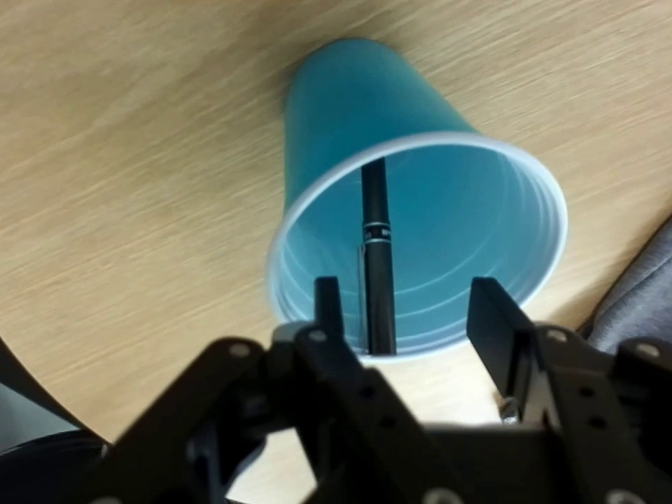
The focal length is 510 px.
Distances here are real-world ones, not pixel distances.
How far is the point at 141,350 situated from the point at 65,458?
76.9cm

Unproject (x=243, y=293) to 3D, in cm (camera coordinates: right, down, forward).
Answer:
(-5.9, 2.7, 32.7)

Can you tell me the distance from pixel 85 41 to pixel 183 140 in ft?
0.193

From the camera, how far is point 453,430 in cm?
9.7

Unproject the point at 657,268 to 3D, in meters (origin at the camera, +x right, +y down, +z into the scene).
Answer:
(0.215, 0.011, 0.356)

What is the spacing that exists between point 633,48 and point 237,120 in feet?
0.644

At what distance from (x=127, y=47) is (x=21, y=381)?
1368 millimetres

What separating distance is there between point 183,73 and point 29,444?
1000mm

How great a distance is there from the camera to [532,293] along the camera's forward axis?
0.183 m

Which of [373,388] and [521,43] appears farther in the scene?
[521,43]

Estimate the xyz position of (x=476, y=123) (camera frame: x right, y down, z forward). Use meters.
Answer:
(0.073, -0.067, 0.273)

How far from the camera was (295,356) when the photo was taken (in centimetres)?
12.0

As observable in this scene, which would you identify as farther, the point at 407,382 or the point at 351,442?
the point at 407,382

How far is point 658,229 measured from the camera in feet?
1.149

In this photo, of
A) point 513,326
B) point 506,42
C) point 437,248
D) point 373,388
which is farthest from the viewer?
point 506,42

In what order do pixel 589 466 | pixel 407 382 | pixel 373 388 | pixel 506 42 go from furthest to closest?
pixel 407 382 > pixel 506 42 > pixel 373 388 > pixel 589 466

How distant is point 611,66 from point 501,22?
2.67 inches

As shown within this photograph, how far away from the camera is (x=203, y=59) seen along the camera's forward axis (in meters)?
0.224

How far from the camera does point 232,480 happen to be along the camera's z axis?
11.2 centimetres

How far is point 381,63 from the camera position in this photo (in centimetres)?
20.0

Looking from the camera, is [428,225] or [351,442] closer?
[351,442]

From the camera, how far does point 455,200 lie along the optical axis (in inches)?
8.61

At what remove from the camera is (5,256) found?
0.273 metres
